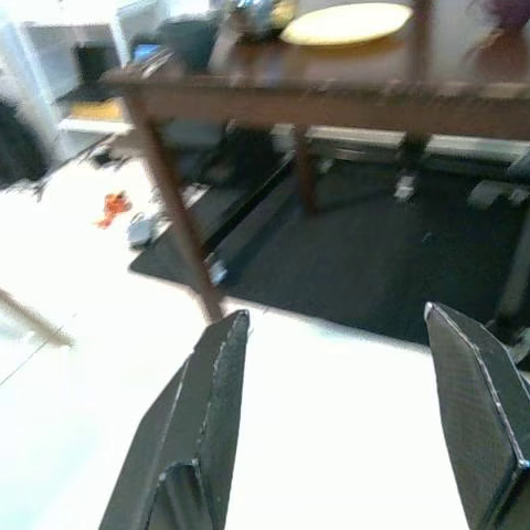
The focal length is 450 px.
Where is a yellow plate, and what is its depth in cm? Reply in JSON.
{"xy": [353, 22], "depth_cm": 78.1}
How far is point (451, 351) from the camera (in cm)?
9.7
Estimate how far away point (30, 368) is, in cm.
110.1
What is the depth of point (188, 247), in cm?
93.7
